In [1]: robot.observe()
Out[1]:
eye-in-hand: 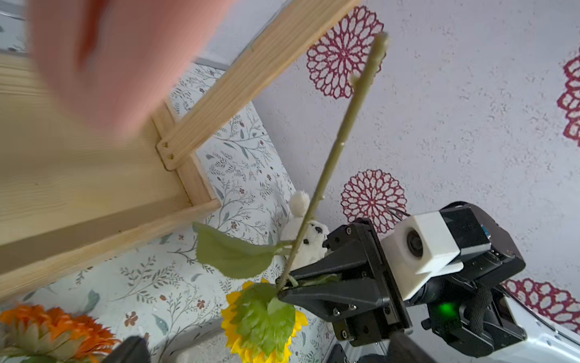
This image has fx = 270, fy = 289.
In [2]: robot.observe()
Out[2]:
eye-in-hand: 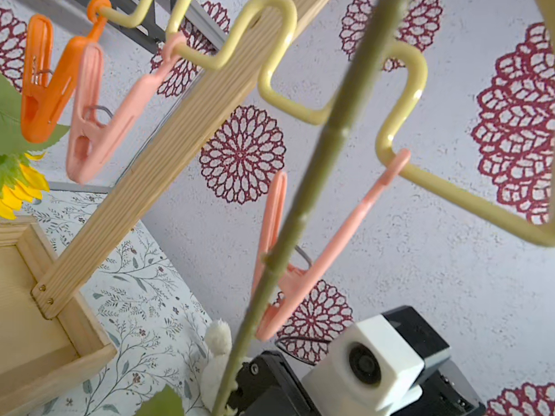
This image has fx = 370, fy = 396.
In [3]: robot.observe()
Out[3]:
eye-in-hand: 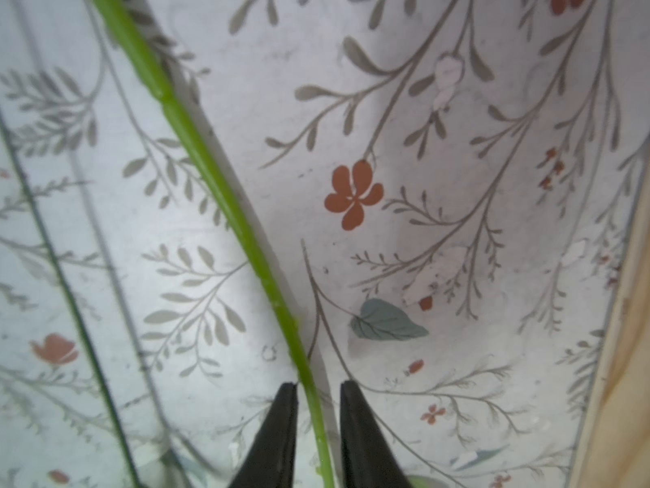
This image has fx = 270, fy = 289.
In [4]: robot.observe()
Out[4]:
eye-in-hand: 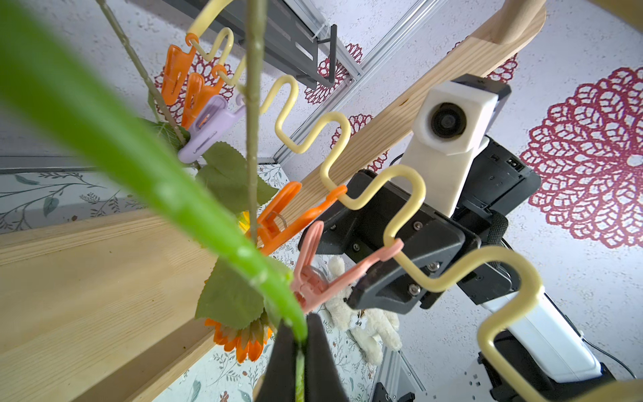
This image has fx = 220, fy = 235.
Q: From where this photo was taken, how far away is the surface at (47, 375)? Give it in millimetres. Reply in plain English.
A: I'd estimate 249 mm.
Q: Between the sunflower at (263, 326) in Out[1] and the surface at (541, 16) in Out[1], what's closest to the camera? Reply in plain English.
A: Going with the sunflower at (263, 326) in Out[1].
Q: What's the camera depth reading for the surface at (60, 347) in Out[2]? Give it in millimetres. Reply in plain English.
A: Roughly 441 mm from the viewpoint.
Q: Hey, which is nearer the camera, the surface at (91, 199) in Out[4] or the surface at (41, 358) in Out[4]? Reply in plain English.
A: The closer one is the surface at (41, 358) in Out[4].
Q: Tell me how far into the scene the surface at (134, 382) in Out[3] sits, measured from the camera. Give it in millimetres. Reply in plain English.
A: The surface at (134, 382) in Out[3] sits about 97 mm away.
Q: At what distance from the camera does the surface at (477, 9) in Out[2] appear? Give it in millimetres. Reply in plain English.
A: Close to 745 mm.
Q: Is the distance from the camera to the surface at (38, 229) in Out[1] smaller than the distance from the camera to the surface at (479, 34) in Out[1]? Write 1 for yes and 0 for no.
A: 1
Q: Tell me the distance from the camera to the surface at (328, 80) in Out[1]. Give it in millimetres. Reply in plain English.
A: Its depth is about 763 mm.
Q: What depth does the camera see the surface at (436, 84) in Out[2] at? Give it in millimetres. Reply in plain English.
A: Roughly 757 mm.
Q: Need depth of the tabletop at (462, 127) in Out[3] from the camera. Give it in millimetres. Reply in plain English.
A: The depth is 81 mm.
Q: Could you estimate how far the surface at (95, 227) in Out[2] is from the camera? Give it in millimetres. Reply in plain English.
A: About 429 mm.
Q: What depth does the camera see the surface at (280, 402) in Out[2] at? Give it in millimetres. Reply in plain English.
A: The camera is 211 mm from the surface at (280, 402) in Out[2].
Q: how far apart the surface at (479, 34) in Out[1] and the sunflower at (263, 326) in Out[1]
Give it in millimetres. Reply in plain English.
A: ~685 mm
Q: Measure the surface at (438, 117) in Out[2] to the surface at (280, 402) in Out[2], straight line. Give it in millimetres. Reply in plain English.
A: 660 mm or so.
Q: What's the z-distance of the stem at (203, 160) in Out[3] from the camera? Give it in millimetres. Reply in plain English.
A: I'd estimate 73 mm.
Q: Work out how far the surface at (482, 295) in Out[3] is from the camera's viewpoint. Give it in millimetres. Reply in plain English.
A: It's 106 mm away.
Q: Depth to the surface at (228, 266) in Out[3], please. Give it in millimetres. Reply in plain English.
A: Looks like 86 mm.
